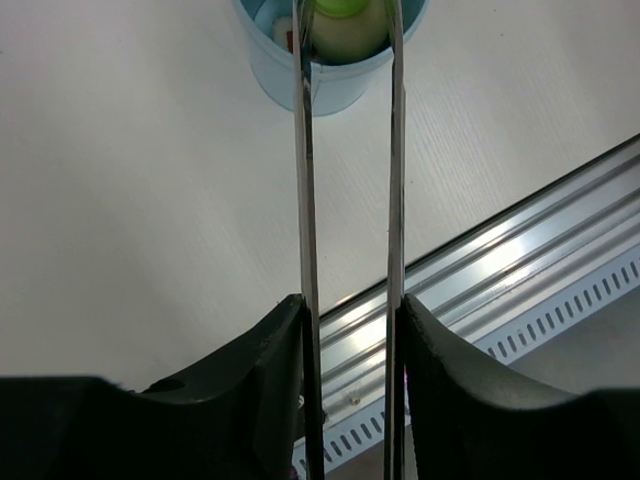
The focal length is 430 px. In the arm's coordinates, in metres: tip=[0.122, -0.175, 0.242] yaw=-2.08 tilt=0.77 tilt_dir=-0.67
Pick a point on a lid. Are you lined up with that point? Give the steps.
Lid: pixel (338, 0)
Where the gripper would land if lowered straight down: (313, 241)
Gap right in the picture ~ 0.014 m
Gap up in the picture ~ 0.164 m
Picture right, in the arm's axes = (cos(yaw), sin(yaw)) = (cos(-2.08), sin(-2.08)) = (-0.487, -0.873)
Picture up, in the arm's axes = (-sin(yaw), cos(yaw)) = (0.873, -0.487)
Move = gap right * picture right + gap up * picture up = 0.014 * (-0.487, -0.873) + 0.164 * (0.873, -0.487) = (0.136, -0.092) m
New position = tip + move = (0.122, -0.175) + (0.136, -0.092) = (0.258, -0.267) m
Length of the move = sqrt(0.136**2 + (-0.092)**2) = 0.164 m
Lined up (within 0.02 m)? 0.164 >= 0.02, so no
